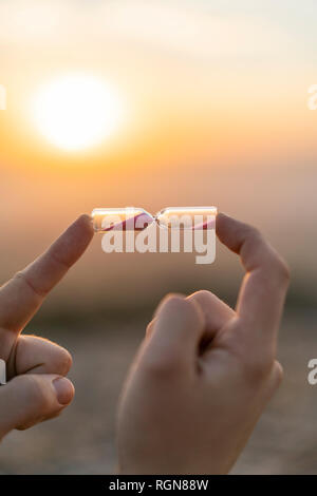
**What's the real length of the hourglass, longest dimension (centimetres)?**
6.7 centimetres

